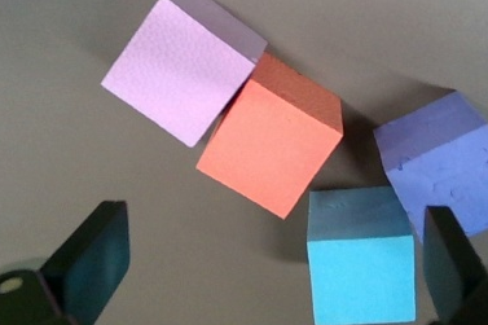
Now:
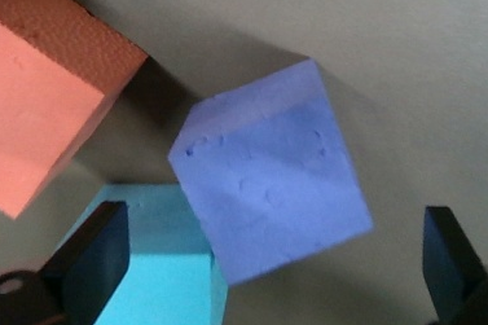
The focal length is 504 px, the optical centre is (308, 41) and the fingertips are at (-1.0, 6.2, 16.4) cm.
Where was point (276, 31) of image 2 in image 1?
[429, 73]
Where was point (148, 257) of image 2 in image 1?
[368, 240]
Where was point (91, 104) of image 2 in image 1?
[334, 141]
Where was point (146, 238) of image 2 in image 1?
[361, 227]
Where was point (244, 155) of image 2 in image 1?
[436, 167]
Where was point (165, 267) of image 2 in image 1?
[382, 246]
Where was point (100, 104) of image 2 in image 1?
[338, 140]
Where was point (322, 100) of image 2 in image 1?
[485, 125]
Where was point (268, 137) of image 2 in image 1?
[452, 154]
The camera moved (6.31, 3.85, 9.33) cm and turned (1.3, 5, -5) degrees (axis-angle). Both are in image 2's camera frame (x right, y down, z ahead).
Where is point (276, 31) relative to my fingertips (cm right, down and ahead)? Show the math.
In image 1: (429, 73)
Lens distortion: small
With the camera's turn undone = (429, 73) rotated by (-1.3, -5, 5) degrees = (380, 92)
Disparity in x = 380 - 276 = 104 px
Pixels from centre = 380 - 308 = 72 px
Depth = (focal length * move right - pixels from centre * move ahead) / disparity = (504 * 6.31 - 72 * 9.33) / 104 = (3180.24 - 671.76) / 104 = 2508.48 / 104 = 24.1 cm
Right of the camera = (x - centre x) * depth / focal length = (276 - 308) * 24.1 / 504 = -1.5 cm
Down from the camera = (y - centre y) * depth / focal length = (31 - 41) * 24.1 / 504 = -0.5 cm
Offset = (right, down, depth) - fingertips = (-1.5, -0.5, 24.1) - (-1.0, 6.2, 16.4) = (-0.5, -6.7, 7.7) cm
Between the fingers? no
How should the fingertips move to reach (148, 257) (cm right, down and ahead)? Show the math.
In image 1: (368, 240)
Lens distortion: small
With the camera's turn undone = (368, 240) rotated by (-1.3, -5, 5) degrees = (306, 255)
Disparity in x = 306 - 148 = 158 px
Pixels from centre = 306 - 308 = -2 px
Depth = (focal length * move right - pixels from centre * move ahead) / disparity = (504 * 6.31 - (-2) * 9.33) / 158 = (3180.24 - (-18.66)) / 158 = 3198.9 / 158 = 20.2 cm
Right of the camera = (x - centre x) * depth / focal length = (148 - 308) * 20.2 / 504 = -6.4 cm
Down from the camera = (y - centre y) * depth / focal length = (257 - 41) * 20.2 / 504 = 8.7 cm
Offset = (right, down, depth) - fingertips = (-6.4, 8.7, 20.2) - (-1.0, 6.2, 16.4) = (-5.4, 2.5, 3.8) cm
Between the fingers? no
